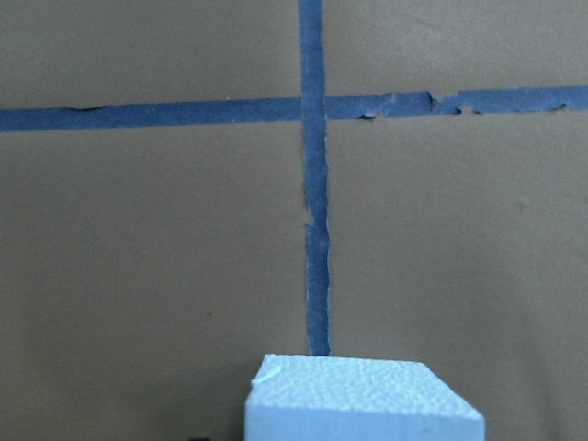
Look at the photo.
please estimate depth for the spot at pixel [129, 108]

Approximately 17.8 centimeters.

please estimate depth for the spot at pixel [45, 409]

Approximately 16.8 centimeters.

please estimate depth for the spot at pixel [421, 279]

Approximately 16.5 centimeters.

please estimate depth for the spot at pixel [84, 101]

Approximately 17.9 centimeters.

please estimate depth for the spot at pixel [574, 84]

Approximately 16.9 centimeters.

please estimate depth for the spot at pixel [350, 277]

Approximately 16.7 centimeters.

